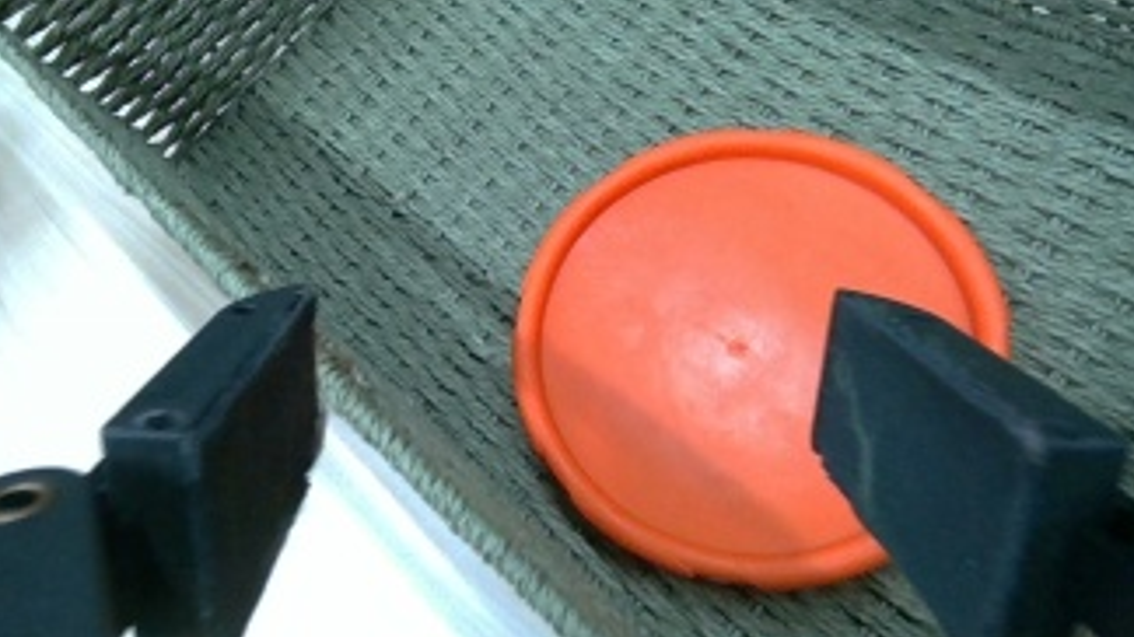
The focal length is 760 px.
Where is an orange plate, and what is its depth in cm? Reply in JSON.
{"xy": [698, 260], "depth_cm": 26.1}
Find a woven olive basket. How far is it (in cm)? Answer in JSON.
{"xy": [355, 82], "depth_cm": 36.4}
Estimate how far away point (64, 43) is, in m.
0.31
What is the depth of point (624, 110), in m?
0.31
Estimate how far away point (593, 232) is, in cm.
27.3
